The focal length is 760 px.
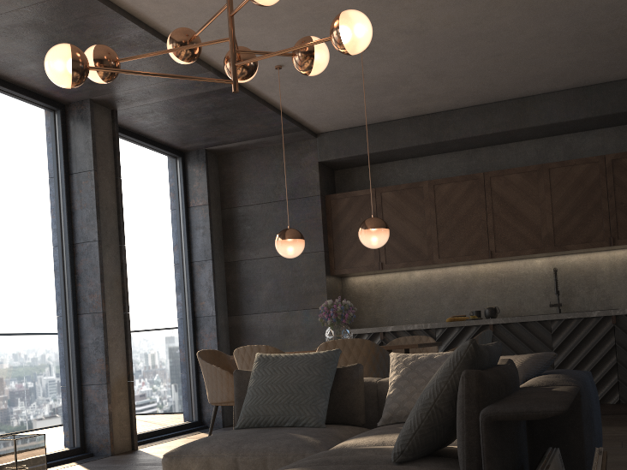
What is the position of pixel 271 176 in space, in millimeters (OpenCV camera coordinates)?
(-450, -622, 8363)

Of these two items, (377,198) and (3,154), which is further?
(377,198)

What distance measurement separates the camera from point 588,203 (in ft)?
23.7

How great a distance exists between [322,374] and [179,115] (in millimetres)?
3895

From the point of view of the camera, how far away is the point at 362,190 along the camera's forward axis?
8103 millimetres

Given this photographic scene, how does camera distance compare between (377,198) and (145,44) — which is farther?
(377,198)

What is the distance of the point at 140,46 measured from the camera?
5.60 meters

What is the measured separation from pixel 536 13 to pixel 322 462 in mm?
4110

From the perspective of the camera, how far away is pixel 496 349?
2811 millimetres

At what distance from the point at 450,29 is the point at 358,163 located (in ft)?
8.95

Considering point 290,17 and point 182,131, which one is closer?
point 290,17

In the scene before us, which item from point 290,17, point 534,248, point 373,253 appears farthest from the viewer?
point 373,253

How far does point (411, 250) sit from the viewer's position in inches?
308

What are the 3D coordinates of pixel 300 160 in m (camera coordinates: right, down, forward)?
(-0.14, -0.79, 8.26)

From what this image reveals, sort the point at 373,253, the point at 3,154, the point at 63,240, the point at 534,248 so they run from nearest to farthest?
the point at 3,154, the point at 63,240, the point at 534,248, the point at 373,253

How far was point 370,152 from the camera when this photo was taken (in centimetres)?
797

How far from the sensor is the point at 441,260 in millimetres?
7695

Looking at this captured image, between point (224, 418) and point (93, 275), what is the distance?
248 cm

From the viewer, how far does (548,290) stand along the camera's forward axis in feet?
24.9

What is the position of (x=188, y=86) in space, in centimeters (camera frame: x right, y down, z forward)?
(-102, -121, 644)

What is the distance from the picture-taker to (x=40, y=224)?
6216 millimetres

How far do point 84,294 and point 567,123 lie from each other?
472 centimetres

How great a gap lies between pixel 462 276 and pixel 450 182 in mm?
986
